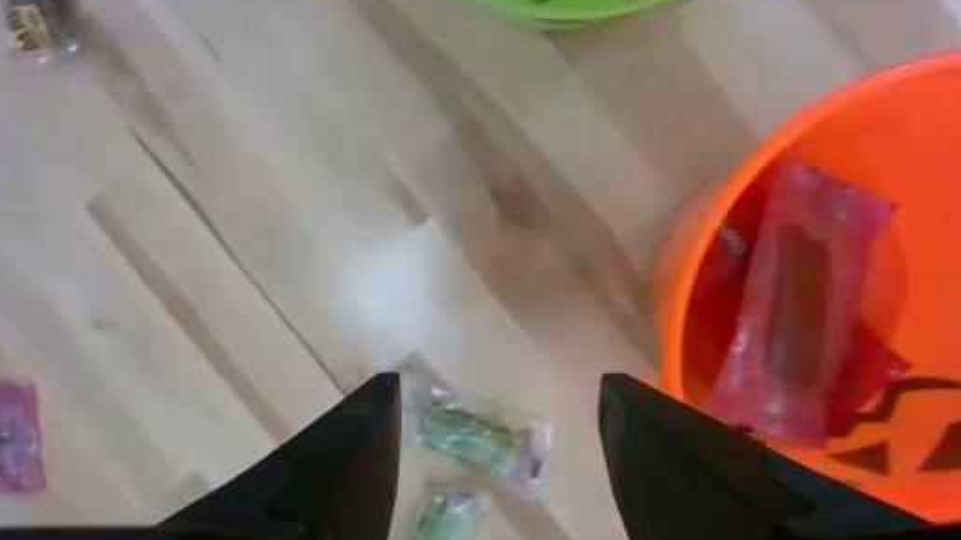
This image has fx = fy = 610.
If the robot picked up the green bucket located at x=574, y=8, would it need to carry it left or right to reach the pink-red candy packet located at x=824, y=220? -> right
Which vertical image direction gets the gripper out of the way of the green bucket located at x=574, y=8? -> down
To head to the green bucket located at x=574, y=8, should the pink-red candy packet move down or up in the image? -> up
